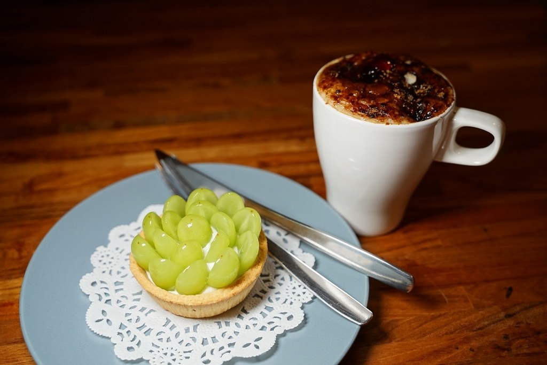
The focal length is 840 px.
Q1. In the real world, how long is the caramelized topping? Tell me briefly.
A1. Lengthwise, the caramelized topping comes in at around 82 millimeters.

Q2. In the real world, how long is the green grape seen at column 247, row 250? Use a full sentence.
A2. Lengthwise, the green grape seen at column 247, row 250 comes in at around 25 millimeters.

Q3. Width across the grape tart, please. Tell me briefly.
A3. Edge to edge, the grape tart spans 75 millimeters.

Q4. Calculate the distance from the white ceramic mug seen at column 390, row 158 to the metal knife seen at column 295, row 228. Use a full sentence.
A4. Measured point to point, the white ceramic mug seen at column 390, row 158 and the metal knife seen at column 295, row 228 are 77 millimeters apart.

